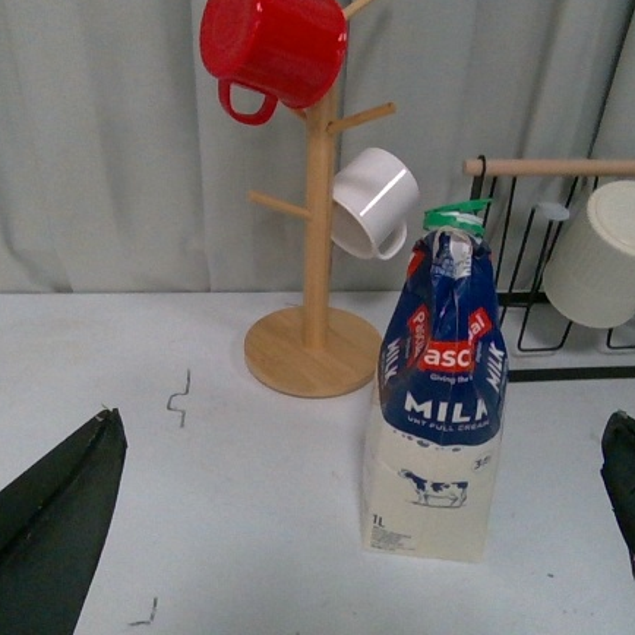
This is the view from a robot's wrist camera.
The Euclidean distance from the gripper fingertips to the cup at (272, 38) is 12 inches.
